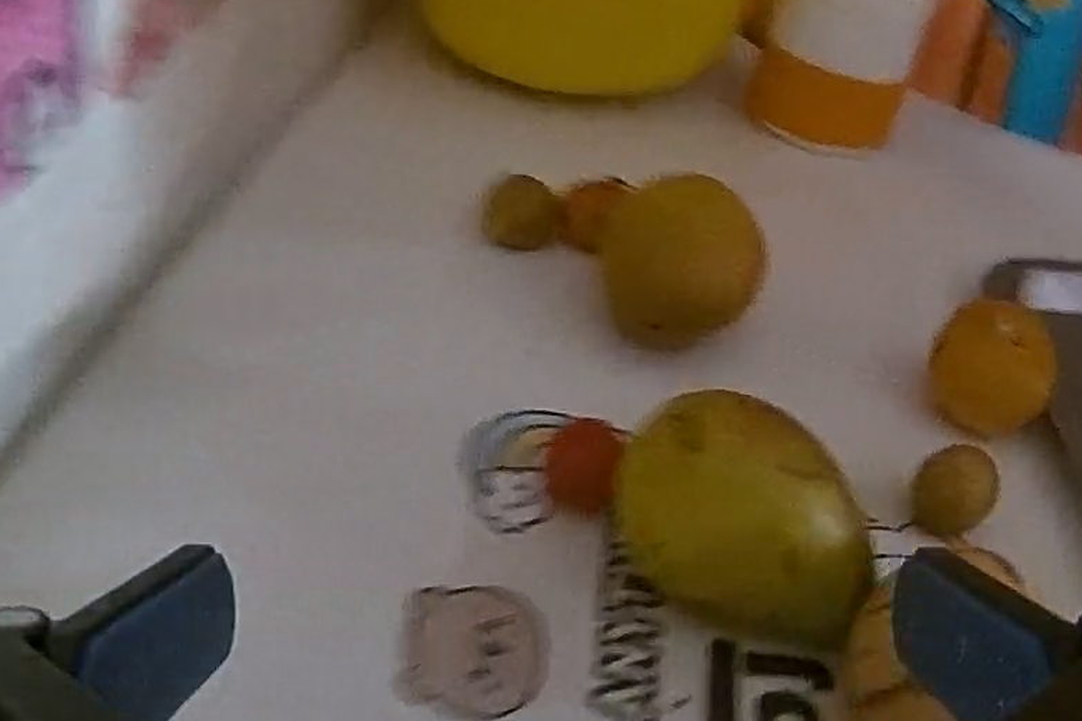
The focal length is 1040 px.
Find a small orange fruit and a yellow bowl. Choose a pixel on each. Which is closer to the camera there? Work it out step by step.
Small orange fruit: at (582, 455), depth ~ 27.2 cm
Yellow bowl: at (543, 7), depth ~ 44.8 cm
Compare the depths: 27.2 < 44.8
Closer: small orange fruit
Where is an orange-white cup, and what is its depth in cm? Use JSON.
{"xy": [845, 27], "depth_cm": 47.3}
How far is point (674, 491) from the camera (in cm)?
23.1
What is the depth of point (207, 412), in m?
0.280
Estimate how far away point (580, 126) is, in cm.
48.1
